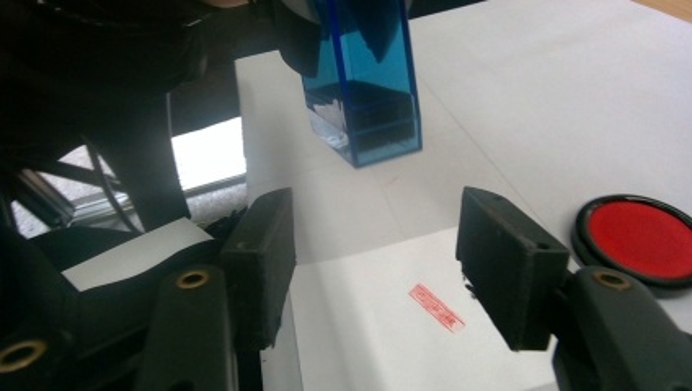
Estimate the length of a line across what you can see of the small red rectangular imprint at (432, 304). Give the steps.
Real span ≈ 3.5 cm
Edge pixels: (413, 287), (459, 328)
Span in pixels = sqrt((459 - 413)^2 + (328 - 287)^2) = 62 px
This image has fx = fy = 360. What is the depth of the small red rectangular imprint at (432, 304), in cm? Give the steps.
Depth = focal length * real span / span in pixels = 360 * 3.5 / 62 = 20.3 cm
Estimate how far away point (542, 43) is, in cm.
39.7
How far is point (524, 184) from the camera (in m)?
0.263
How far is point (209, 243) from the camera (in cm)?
29.6
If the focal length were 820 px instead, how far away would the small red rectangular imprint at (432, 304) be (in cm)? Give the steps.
Depth = focal length * real span / span in pixels = 820 * 3.5 / 62 = 46.3 cm
